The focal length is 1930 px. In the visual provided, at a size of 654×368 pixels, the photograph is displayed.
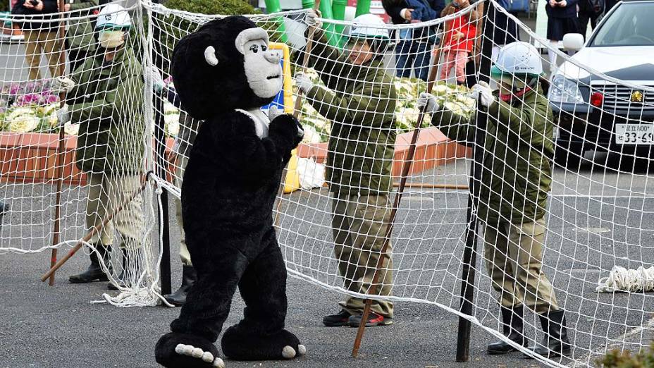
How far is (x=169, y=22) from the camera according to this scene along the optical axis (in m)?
15.4

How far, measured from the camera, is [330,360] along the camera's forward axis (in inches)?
417

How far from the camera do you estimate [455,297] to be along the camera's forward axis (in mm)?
13305

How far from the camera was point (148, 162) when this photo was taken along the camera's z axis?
42.3 feet

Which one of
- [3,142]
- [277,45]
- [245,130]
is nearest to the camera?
[245,130]

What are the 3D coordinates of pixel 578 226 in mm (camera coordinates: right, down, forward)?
(2209, 375, 16984)

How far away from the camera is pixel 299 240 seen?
52.8 feet

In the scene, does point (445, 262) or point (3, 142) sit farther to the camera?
point (3, 142)

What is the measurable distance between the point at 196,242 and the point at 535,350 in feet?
6.85

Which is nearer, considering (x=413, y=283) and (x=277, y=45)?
(x=413, y=283)

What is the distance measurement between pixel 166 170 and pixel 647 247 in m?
3.81

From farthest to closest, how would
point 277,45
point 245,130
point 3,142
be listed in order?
point 3,142 > point 277,45 > point 245,130

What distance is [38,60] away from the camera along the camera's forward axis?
19875 millimetres

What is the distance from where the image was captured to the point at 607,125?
21.1m

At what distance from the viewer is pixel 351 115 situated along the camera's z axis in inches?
461

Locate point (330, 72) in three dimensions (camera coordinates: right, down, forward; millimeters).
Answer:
(24, -688, 11984)

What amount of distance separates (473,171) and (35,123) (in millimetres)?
11296

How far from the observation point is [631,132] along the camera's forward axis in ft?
63.9

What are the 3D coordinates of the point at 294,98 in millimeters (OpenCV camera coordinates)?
(-343, -896, 20219)

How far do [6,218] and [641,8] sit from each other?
1014 cm

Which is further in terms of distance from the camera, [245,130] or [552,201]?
[552,201]

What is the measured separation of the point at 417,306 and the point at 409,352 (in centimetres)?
207

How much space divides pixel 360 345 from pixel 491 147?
139cm
